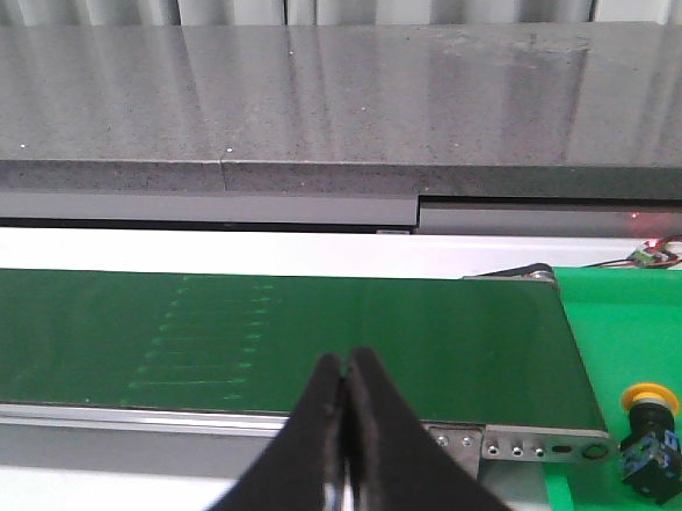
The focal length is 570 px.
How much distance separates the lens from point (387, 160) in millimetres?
623

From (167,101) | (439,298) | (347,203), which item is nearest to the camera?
(439,298)

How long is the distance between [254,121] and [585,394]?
51.5 centimetres

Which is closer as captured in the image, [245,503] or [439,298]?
[245,503]

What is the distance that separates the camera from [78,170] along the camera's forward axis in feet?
2.148

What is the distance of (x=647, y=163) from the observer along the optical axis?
59.4 centimetres

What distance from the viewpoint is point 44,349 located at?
43.6 centimetres

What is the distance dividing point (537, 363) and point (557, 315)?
2.28 inches

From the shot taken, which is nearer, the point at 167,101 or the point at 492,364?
the point at 492,364

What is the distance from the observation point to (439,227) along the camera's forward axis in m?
0.674

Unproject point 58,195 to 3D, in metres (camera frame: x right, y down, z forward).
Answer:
(-0.338, -0.072, 0.686)

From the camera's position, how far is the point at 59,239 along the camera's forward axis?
26.96 inches

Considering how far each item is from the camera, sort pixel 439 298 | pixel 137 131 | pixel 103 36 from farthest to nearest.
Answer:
pixel 103 36 > pixel 137 131 > pixel 439 298

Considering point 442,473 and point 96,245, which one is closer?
point 442,473

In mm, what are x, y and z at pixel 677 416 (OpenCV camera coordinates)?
(260, 124, 448)

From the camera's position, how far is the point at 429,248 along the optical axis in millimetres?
649

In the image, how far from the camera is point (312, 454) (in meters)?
0.077

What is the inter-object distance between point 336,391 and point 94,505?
0.389 m

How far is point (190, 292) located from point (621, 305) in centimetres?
40.2

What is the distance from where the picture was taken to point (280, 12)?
1180mm

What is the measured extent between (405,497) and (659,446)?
15.13 inches

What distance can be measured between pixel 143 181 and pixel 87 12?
0.781 m

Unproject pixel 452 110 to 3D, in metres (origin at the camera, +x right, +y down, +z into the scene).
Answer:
(0.145, -0.188, 0.736)
